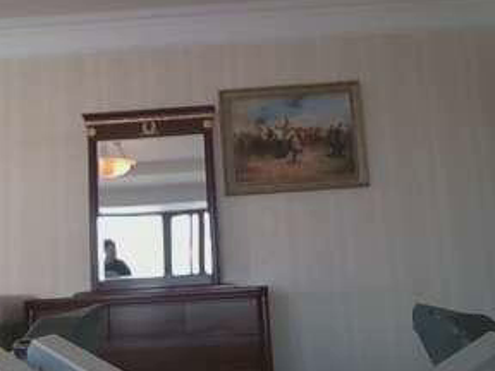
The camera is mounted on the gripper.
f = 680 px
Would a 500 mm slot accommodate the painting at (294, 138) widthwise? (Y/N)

N.

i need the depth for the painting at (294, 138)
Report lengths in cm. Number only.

386.6

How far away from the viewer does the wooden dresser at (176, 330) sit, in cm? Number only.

323.1

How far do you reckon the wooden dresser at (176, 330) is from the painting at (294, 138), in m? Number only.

1.300

